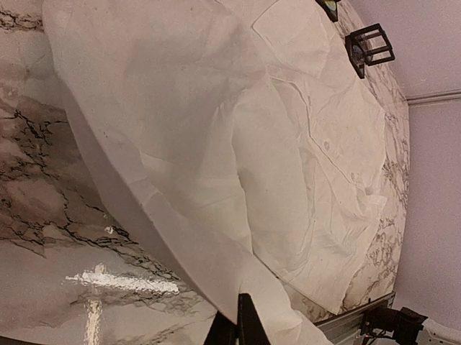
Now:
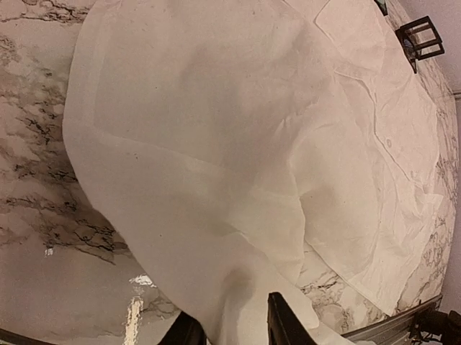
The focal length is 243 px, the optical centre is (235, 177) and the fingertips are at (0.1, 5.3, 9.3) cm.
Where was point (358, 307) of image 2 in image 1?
[297, 305]
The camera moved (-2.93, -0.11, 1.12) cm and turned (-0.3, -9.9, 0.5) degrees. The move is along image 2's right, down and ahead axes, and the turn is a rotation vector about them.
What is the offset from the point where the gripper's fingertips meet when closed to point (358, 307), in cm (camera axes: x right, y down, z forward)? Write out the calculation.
Same point in image 1: (297, 305)
Lens distortion: too large to triangulate
Depth by eye ≈ 26.2 cm
Right of the camera ≈ 16.3 cm
Down from the camera ≈ 17.2 cm
From the fingertips = (right, down, depth) - fingertips = (16.3, 17.2, 26.2) - (0.1, 5.3, 9.3) = (16.2, 11.9, 16.9) cm
Between the fingers? no
